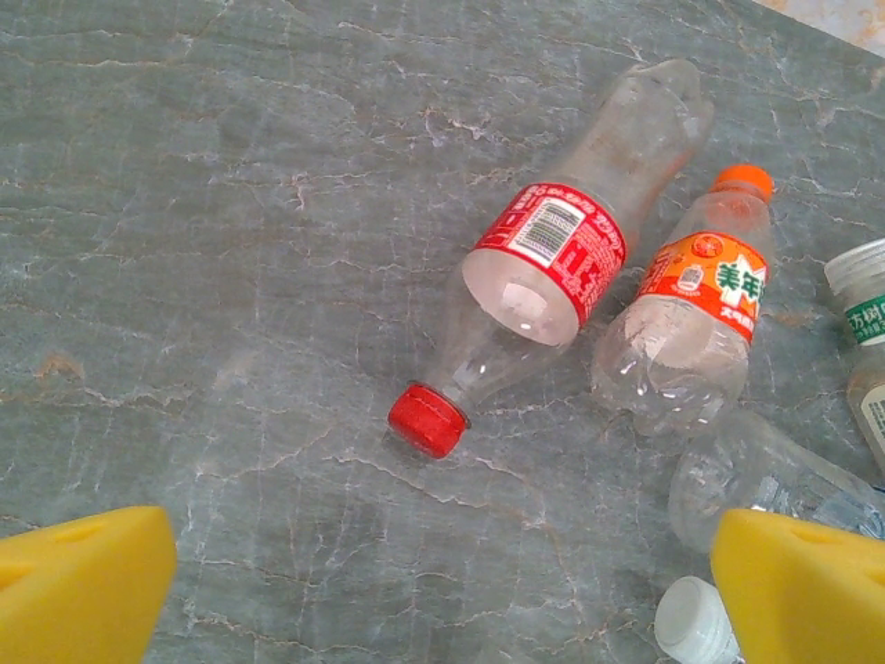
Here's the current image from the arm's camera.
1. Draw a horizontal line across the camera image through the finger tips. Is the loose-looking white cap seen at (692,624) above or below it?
below
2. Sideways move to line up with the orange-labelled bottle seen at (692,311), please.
10.7 centimetres to the right
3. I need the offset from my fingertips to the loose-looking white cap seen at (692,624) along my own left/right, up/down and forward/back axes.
9.6 centimetres to the right / 11.8 centimetres down / 6.9 centimetres forward
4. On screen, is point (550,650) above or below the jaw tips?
below
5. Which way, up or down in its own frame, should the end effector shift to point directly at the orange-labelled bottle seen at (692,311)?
down
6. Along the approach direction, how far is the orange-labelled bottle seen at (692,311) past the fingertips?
about 14.7 centimetres
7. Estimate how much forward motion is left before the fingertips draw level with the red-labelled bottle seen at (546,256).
about 14.8 centimetres
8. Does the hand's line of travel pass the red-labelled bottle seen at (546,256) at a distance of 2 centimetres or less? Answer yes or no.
no
